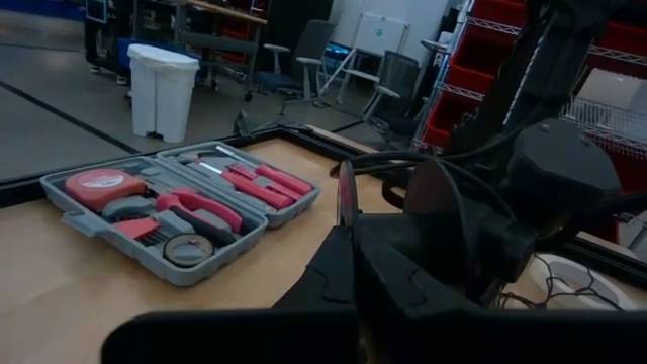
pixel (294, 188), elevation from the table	2.1 centimetres
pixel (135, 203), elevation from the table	1.8 centimetres
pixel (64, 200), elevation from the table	2.1 centimetres
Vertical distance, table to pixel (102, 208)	1.6 centimetres
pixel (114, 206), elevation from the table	1.9 centimetres
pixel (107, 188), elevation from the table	2.8 centimetres
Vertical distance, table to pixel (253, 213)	2.5 centimetres
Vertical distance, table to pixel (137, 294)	0.0 centimetres
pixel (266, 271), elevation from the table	0.0 centimetres
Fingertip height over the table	16.1 centimetres
